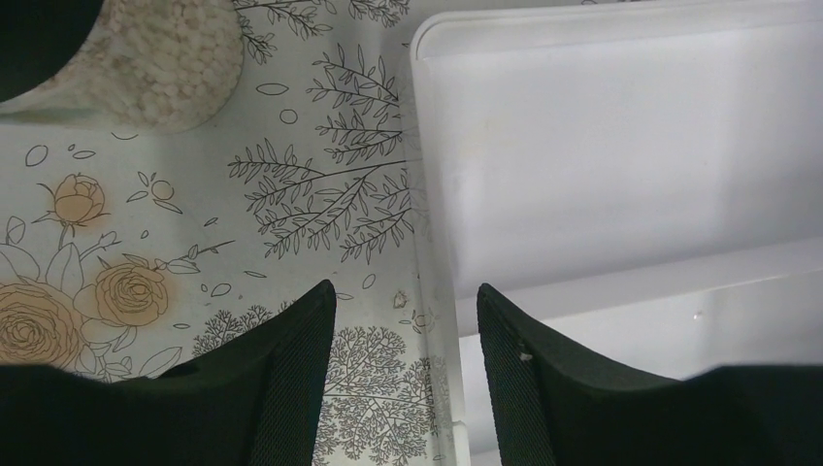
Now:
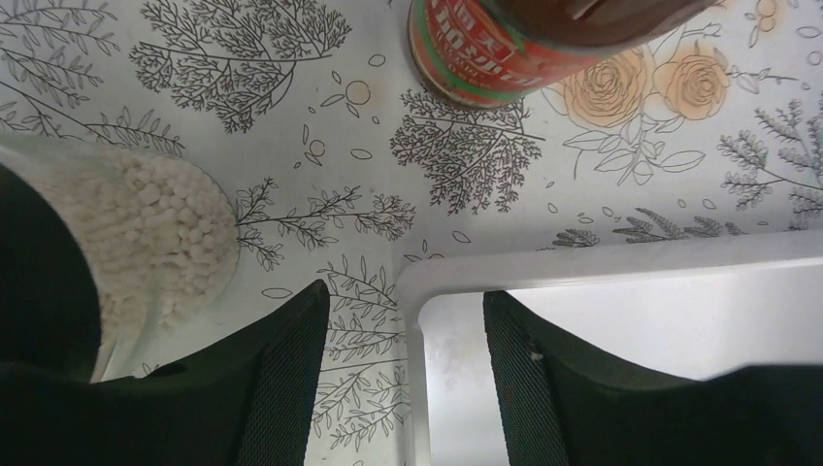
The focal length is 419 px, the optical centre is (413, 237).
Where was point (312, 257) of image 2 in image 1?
[306, 48]
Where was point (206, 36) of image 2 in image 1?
out of view
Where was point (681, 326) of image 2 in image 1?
[691, 118]
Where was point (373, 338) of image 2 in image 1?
[376, 137]
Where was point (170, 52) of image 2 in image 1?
out of view
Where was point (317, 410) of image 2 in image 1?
[325, 218]
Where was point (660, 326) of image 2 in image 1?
[669, 118]
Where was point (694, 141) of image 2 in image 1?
out of view
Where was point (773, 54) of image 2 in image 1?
out of view
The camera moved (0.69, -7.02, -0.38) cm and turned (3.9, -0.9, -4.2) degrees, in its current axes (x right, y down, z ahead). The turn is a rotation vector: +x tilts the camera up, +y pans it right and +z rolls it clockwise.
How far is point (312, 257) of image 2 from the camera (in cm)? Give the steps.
Match in image 1: (306, 48)
Lens distortion: small
Without the rotation = (306, 48) rotated by (-3.9, 0.9, 4.2) degrees = (329, 75)
Parallax in y = 75 - 257 = -182 px
Pixels from centre = 75 - 237 = -162 px
Depth = (focal length * move down - pixels from centre * move ahead) / parallax = (419 * (-7.02) - (-162) * (-0.38)) / (-182) = (-2941.38 - 61.56) / (-182) = -3002.94 / (-182) = 16.5 cm
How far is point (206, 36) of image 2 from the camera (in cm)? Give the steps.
Match in image 1: out of view, so can't triangulate
Estimated depth: about 14.6 cm
